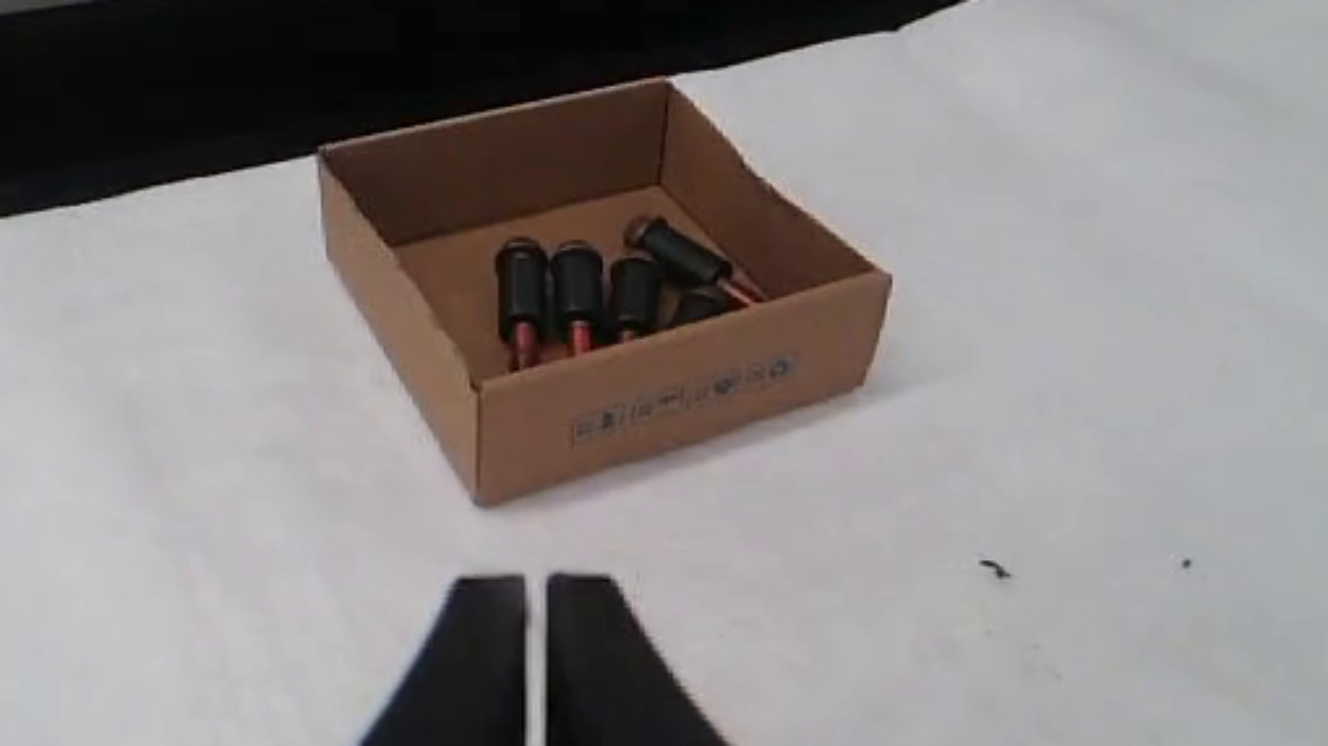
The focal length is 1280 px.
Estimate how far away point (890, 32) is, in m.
0.65
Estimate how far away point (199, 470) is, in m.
0.41
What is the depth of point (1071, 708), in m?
0.35
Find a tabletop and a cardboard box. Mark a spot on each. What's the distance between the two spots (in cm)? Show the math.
Tabletop: pixel (27, 543), depth ≈ 38.3 cm
Cardboard box: pixel (656, 400), depth ≈ 39.7 cm
Gap across the image ≈ 19.2 cm
Depth gap = 39.7 - 38.3 = 1.4 cm
Distance = √(gap across the image² + depth gap²) = √(19.2² + 1.4²) = 19.3 cm
